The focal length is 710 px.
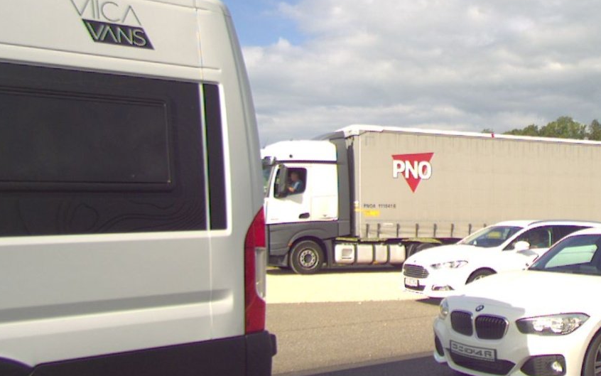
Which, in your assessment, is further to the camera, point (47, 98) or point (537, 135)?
point (537, 135)

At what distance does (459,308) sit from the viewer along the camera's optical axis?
6.04 m

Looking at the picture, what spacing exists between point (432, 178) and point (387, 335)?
40.7 feet

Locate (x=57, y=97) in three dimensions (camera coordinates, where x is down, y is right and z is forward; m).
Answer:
(-0.35, -0.97, 3.14)

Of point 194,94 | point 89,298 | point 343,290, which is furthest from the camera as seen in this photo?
point 343,290

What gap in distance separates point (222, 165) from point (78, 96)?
0.66 m

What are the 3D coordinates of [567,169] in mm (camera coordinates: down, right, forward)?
(-613, 8671, 21937)

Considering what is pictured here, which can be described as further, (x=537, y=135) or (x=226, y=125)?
(x=537, y=135)

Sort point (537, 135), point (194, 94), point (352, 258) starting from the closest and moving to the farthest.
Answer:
1. point (194, 94)
2. point (352, 258)
3. point (537, 135)

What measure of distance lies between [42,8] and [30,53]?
0.19 meters

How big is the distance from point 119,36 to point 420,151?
704 inches

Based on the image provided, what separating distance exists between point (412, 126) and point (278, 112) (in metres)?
17.4

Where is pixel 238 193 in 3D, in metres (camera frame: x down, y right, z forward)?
(0.03, -0.28, 3.46)

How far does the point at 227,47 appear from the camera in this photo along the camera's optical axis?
11.6 ft

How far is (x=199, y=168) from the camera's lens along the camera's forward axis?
11.0 ft

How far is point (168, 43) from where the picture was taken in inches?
133

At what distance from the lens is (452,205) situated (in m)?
20.8

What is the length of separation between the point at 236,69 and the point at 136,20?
19.1 inches

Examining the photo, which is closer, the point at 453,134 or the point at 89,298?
the point at 89,298

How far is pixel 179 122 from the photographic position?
3.30 meters

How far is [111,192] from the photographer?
315 centimetres

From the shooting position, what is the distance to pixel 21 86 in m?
3.03

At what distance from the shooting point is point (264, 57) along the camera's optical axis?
352 cm
